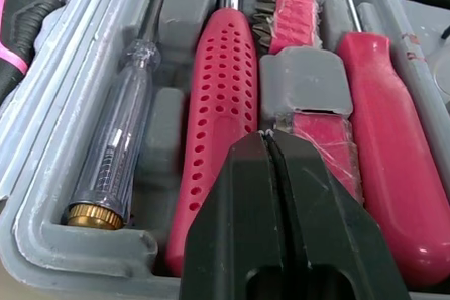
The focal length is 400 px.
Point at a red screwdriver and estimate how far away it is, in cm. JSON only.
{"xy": [388, 135], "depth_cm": 11.6}
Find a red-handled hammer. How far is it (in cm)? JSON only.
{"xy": [225, 89], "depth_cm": 11.9}
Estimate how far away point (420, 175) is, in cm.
10.6
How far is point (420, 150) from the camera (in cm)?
11.2
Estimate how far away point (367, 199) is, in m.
0.108
